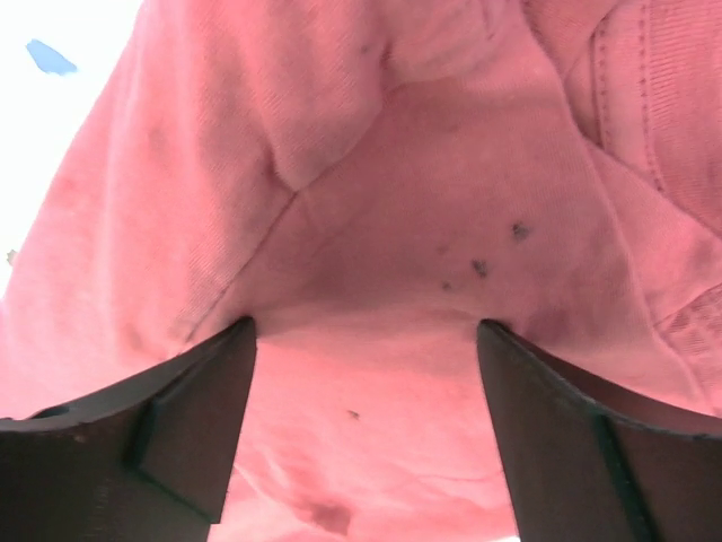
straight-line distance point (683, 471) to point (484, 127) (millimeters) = 83
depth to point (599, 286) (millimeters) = 126
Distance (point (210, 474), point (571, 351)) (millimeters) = 108
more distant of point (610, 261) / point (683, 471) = point (610, 261)
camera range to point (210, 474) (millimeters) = 107
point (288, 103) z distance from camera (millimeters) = 105
